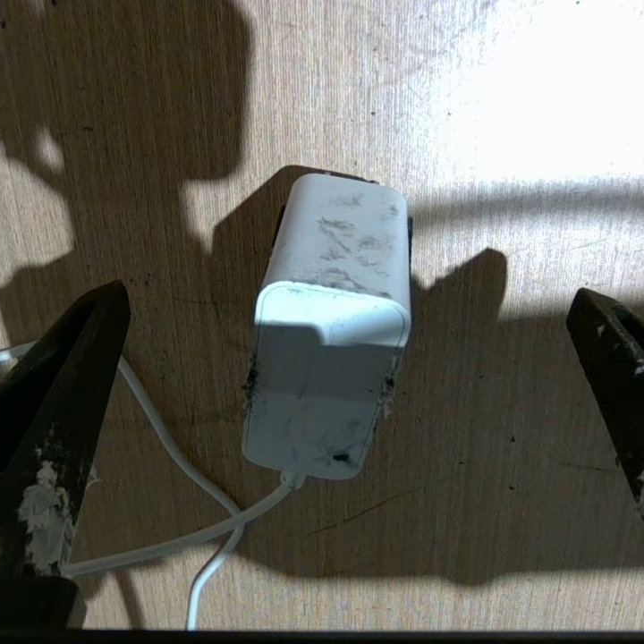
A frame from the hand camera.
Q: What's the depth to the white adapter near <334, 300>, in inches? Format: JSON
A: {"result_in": 4.0}
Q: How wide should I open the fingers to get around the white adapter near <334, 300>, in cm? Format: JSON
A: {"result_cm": 2.7}
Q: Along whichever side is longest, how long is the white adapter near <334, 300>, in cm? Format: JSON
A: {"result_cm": 6.5}
